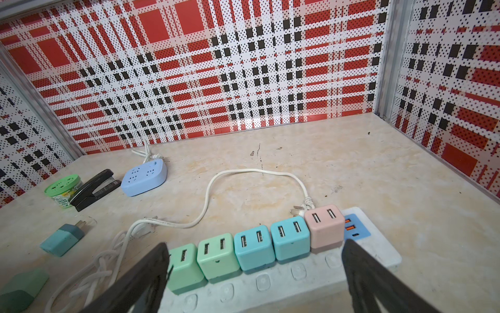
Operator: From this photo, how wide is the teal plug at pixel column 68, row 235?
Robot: Around 1.6 inches, I'd say.
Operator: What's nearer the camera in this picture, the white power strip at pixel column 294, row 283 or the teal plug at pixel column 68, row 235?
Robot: It looks like the white power strip is nearer.
